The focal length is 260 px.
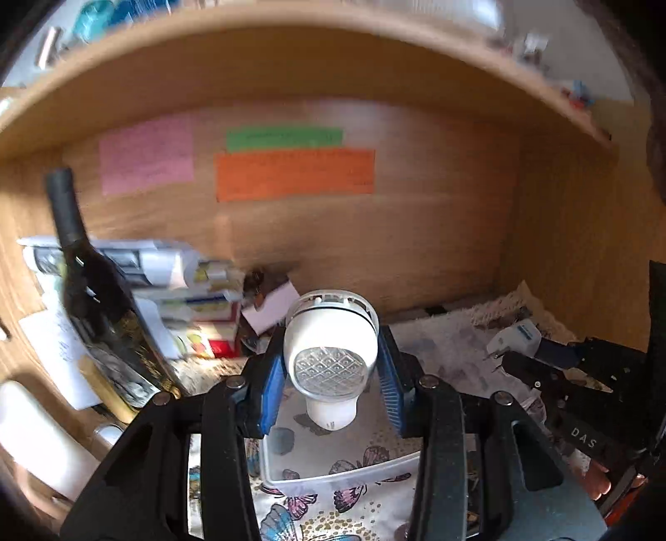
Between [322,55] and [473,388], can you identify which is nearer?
[322,55]

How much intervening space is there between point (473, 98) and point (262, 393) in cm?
26.7

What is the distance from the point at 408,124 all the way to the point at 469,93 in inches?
5.79

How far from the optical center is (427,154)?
327 mm

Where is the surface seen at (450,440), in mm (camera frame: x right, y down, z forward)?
(29, 42, 47)

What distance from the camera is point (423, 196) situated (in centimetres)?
35.8

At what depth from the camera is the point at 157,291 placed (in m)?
0.223

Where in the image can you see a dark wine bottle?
[96,300]

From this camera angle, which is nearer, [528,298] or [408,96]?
[408,96]

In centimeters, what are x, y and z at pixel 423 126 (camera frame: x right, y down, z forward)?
(12.8, -20.2, 30.5)

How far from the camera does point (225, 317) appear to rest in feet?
0.828

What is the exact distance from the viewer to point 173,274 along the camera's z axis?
201mm

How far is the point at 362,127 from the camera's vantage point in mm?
291

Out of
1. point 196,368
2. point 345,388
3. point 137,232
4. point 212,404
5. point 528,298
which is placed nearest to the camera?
point 212,404

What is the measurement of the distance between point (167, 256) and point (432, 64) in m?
0.250

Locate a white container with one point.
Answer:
[38,437]

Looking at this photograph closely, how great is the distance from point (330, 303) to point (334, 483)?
0.201 m

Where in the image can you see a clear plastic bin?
(333, 471)

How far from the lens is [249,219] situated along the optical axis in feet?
1.031

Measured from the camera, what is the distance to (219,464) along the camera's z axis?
4.1 centimetres
